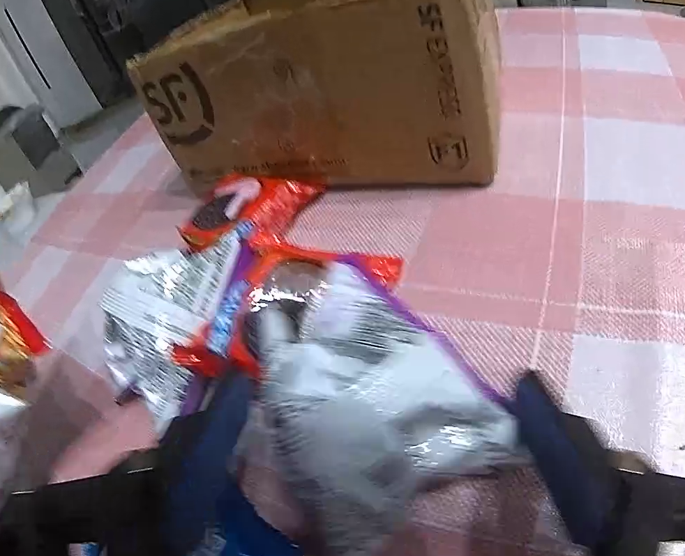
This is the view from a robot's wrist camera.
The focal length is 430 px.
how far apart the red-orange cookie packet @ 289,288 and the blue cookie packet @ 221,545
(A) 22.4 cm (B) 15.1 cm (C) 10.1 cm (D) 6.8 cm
C
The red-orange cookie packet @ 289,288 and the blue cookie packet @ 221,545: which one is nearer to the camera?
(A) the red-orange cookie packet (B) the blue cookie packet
B
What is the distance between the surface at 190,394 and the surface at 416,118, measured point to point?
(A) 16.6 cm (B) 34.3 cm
A
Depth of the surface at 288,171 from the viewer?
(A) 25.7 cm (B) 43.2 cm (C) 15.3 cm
A
